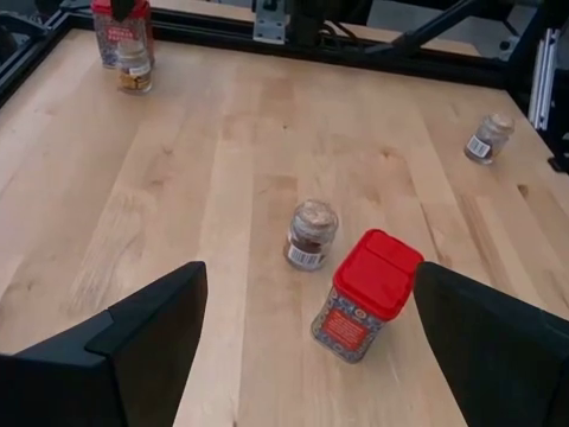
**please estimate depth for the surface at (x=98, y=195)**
0.370 metres

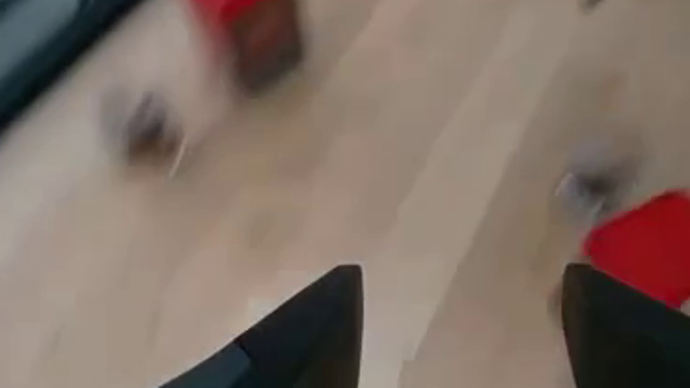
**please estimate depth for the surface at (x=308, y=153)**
0.393 metres

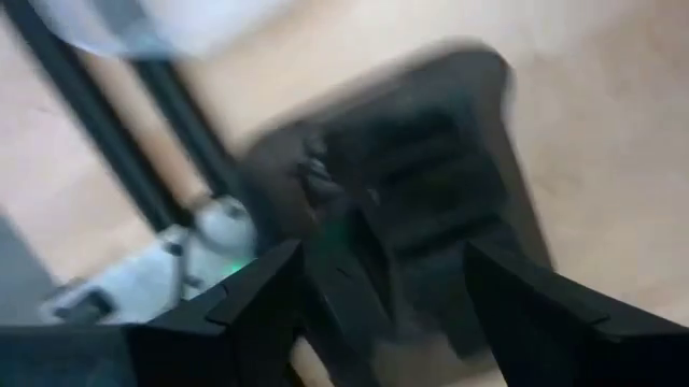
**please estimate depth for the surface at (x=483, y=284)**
0.091 metres

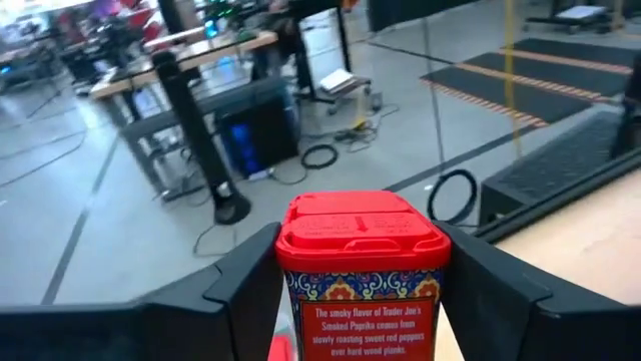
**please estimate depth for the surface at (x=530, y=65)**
3.012 metres

